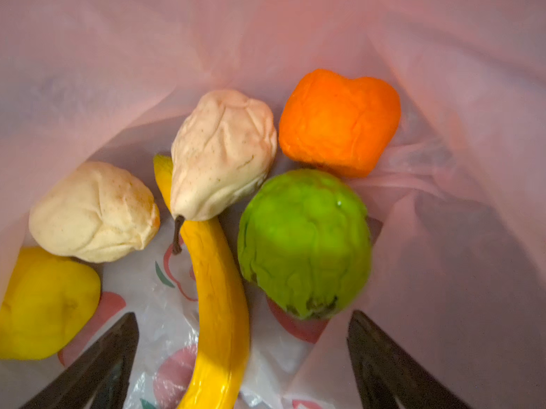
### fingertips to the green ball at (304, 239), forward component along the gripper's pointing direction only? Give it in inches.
0.8 in

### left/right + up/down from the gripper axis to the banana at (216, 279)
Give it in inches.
Left 0.5 in and down 0.9 in

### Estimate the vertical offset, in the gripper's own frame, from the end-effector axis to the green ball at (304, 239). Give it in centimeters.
Up 2.6 cm

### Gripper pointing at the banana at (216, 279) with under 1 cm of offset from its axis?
No

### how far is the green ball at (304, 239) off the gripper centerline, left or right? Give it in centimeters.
Right 2.9 cm

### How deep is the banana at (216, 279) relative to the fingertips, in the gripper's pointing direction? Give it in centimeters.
4.6 cm

